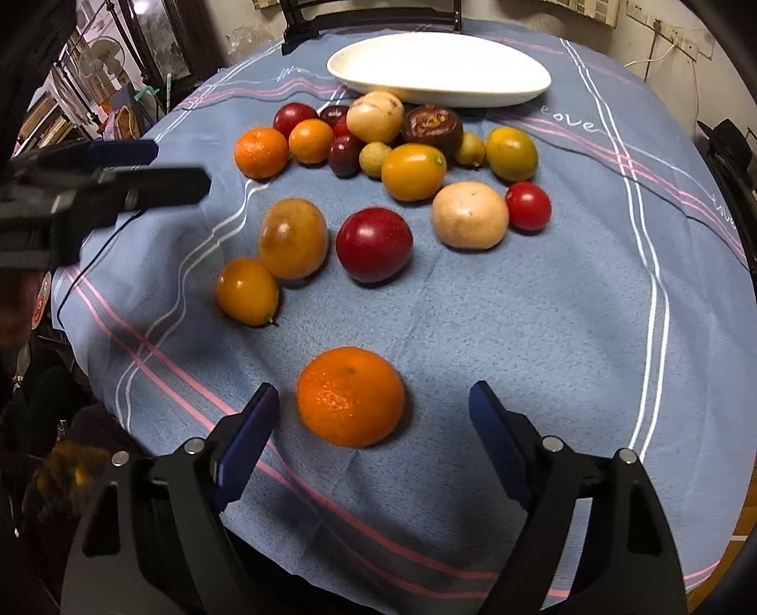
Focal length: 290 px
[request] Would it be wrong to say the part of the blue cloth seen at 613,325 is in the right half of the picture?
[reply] no
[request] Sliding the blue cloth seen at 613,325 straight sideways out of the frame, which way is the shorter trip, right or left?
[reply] right
